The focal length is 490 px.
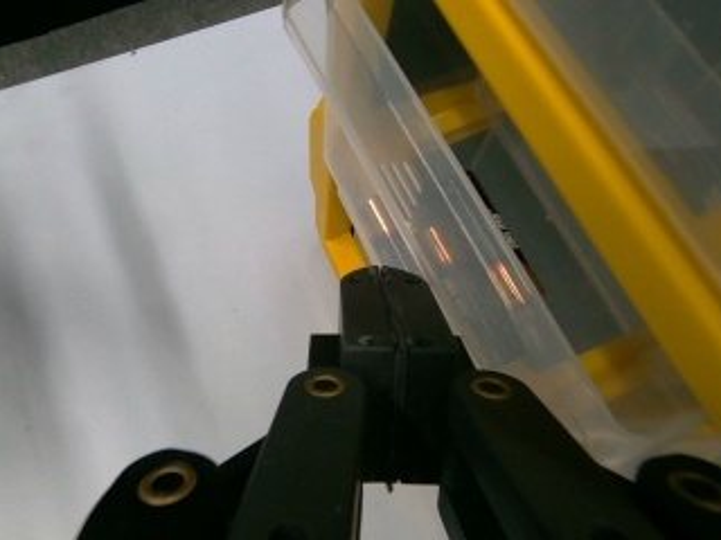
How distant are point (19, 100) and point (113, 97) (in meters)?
0.061

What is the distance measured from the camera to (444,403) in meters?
0.083

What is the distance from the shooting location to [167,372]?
26.5cm

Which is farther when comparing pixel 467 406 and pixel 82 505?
pixel 82 505

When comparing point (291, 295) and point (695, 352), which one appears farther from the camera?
point (291, 295)

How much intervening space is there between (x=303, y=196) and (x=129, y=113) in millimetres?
131

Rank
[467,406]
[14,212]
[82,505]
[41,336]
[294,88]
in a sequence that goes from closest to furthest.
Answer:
[467,406], [82,505], [41,336], [14,212], [294,88]

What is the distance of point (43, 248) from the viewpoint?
28.0cm

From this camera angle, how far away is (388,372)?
0.270 feet

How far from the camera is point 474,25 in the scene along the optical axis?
9.4 centimetres

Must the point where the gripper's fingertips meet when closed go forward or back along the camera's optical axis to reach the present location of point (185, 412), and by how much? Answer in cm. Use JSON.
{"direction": "forward", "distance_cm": 14.6}

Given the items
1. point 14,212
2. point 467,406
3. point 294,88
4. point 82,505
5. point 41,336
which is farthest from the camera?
point 294,88

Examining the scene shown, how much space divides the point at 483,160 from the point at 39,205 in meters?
0.262

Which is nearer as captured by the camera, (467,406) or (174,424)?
(467,406)

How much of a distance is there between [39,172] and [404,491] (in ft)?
0.953

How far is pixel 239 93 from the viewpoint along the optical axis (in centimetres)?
33.0

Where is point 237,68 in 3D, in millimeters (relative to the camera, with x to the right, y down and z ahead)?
(-86, -141, 337)

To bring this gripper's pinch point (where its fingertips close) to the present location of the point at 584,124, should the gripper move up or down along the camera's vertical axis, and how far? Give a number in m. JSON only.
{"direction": "up", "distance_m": 0.032}

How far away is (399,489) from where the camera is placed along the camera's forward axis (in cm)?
25.8

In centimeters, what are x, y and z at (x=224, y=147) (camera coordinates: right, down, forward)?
(-9.0, -8.0, 31.5)

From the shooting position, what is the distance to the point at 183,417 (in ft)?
0.846

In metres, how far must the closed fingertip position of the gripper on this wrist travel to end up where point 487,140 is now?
0.117

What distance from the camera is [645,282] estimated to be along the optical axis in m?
0.079

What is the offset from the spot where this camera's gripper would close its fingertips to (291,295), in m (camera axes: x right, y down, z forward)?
(-0.043, 0.007, 0.174)

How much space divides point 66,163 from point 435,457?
31.1cm

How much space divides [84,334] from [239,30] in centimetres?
23.7

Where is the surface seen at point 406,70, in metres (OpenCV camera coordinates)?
(0.015, -0.067, 0.164)
